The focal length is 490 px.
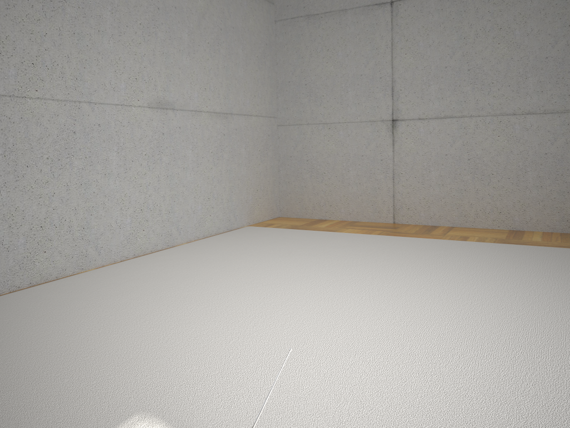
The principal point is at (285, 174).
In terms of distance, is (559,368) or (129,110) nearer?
(559,368)

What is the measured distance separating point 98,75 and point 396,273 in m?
2.50

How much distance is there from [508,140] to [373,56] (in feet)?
5.26

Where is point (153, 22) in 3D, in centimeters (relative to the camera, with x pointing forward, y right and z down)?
(404, -108, -125)

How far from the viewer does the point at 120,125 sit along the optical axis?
12.3 feet

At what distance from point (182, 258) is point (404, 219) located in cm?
247

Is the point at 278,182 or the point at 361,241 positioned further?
the point at 278,182

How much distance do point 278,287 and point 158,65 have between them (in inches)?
86.2

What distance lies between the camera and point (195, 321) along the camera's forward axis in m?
2.41

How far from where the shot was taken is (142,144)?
3935 mm

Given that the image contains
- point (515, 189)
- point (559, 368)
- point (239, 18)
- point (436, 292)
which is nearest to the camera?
point (559, 368)

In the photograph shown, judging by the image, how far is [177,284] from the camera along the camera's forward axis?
3.07 metres

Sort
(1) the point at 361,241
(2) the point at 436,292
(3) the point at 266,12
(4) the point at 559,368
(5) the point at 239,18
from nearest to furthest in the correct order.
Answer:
(4) the point at 559,368 < (2) the point at 436,292 < (1) the point at 361,241 < (5) the point at 239,18 < (3) the point at 266,12

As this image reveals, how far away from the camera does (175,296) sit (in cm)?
282

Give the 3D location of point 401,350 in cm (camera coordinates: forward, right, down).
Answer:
(202, 48, 72)

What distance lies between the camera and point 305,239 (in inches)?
175

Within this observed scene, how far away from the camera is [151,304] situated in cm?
270

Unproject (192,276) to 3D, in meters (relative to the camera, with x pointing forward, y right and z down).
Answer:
(3.27, -0.61, 0.67)

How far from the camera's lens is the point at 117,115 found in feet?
12.2

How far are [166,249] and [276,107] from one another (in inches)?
93.9

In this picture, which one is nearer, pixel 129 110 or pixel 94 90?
pixel 94 90

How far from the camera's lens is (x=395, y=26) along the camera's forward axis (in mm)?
5094

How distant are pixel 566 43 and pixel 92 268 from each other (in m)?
4.38
